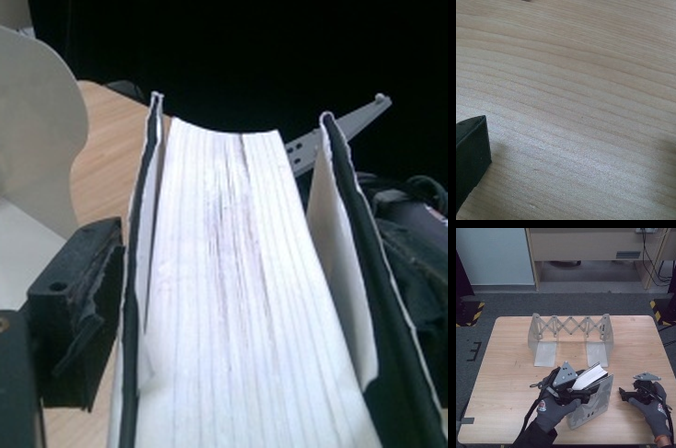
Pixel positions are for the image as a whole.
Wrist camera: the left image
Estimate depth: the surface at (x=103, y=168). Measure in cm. Roughly 45 cm.
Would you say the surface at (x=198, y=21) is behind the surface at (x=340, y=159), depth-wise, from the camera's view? Yep
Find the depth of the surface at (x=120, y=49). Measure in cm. That's 155 cm.
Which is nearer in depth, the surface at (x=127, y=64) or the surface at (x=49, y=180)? Closer: the surface at (x=49, y=180)
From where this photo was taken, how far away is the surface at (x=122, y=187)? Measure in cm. Close to 43 cm.
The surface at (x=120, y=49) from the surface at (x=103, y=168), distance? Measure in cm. roughly 129 cm
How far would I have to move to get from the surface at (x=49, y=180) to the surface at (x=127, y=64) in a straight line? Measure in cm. About 146 cm.
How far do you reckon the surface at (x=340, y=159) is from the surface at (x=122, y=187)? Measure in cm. About 34 cm.
